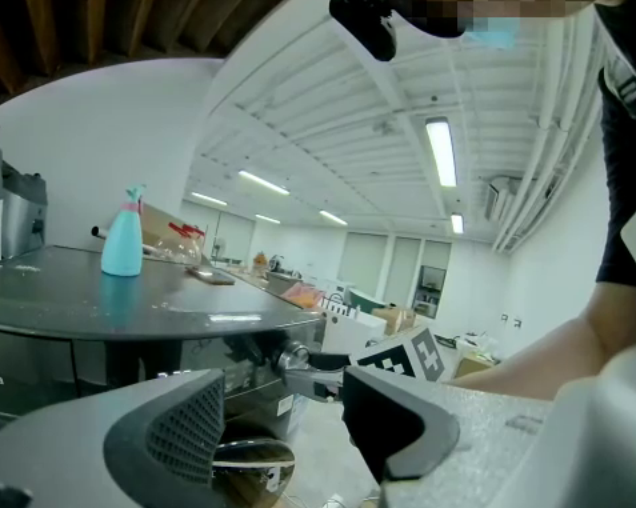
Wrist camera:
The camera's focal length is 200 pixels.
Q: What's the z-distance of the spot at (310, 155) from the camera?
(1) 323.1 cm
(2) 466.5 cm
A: (1)
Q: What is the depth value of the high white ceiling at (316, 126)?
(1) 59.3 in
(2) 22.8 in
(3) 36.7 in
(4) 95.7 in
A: (4)
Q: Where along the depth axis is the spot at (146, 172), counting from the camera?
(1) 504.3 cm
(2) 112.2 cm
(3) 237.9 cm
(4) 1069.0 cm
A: (2)
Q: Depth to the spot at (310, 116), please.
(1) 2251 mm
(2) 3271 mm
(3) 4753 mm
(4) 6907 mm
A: (1)
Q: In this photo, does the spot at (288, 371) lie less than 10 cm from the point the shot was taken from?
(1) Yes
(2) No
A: (2)
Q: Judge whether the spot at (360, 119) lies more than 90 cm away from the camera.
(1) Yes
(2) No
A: (1)
